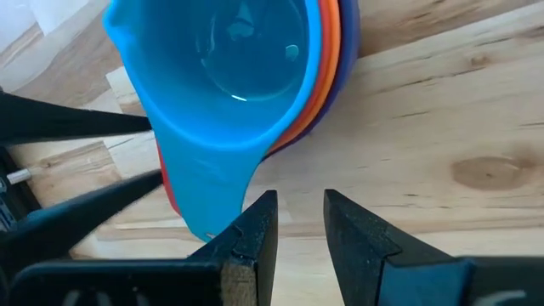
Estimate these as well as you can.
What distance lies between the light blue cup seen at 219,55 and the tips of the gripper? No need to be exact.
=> 80 mm.
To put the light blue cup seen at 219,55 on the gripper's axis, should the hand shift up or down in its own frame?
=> Up.
